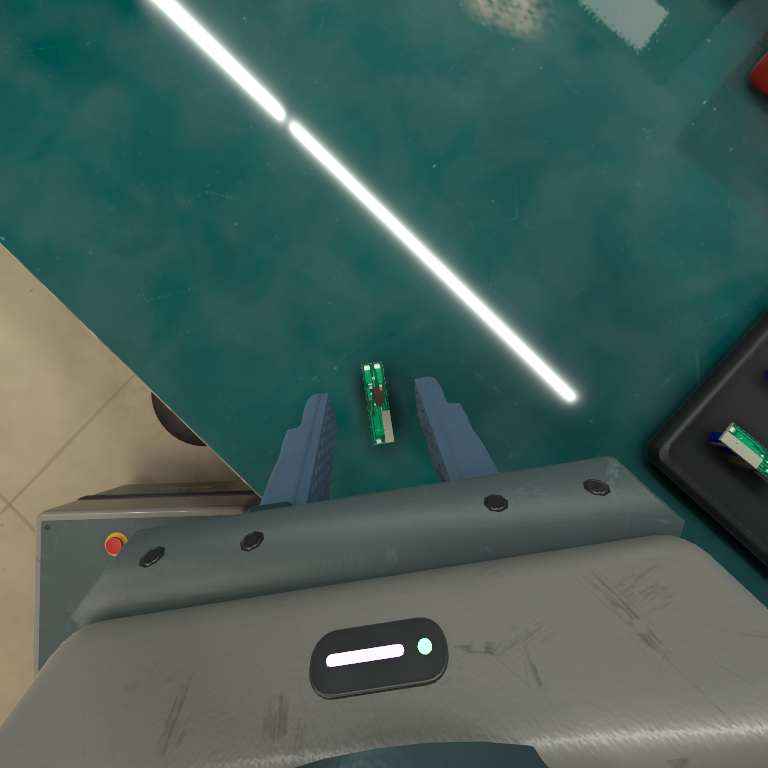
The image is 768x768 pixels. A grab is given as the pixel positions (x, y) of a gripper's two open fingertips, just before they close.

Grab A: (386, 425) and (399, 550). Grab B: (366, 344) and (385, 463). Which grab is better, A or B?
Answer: B

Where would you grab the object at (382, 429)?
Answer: [[349, 407], [407, 398]]

